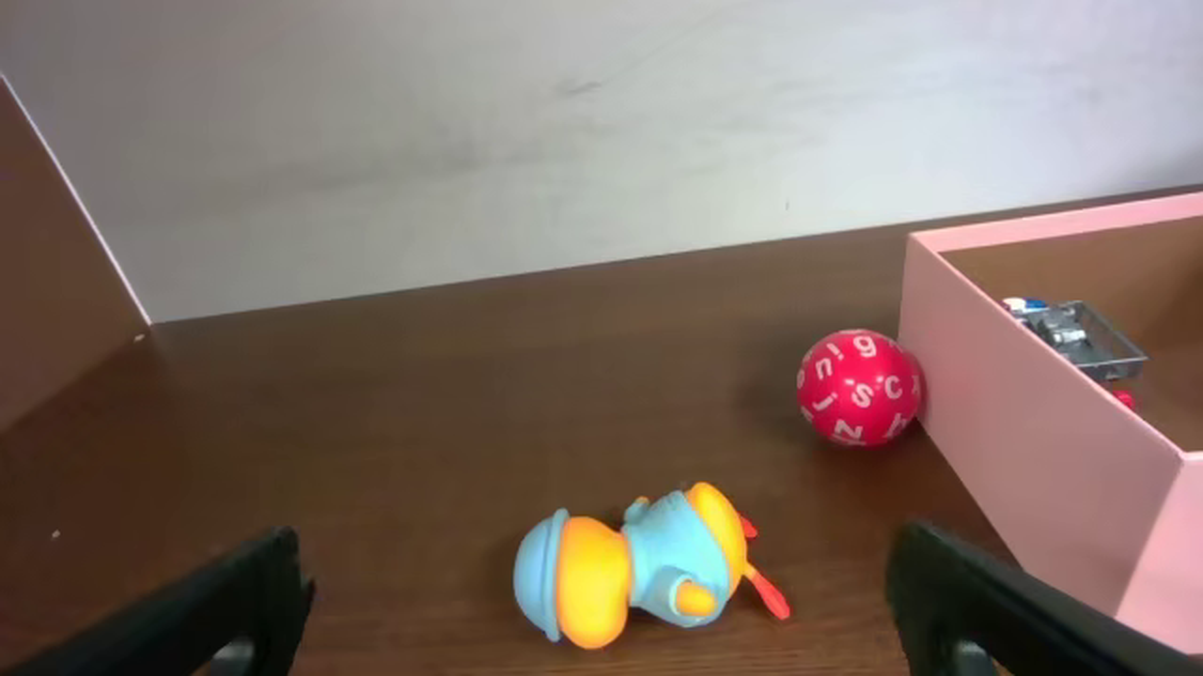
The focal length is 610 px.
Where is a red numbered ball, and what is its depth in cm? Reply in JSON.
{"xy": [858, 374], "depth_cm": 31.8}
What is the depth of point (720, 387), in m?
0.41
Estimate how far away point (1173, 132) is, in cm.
55.3
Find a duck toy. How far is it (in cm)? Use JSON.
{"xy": [666, 566], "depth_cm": 24.9}
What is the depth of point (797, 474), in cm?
33.5
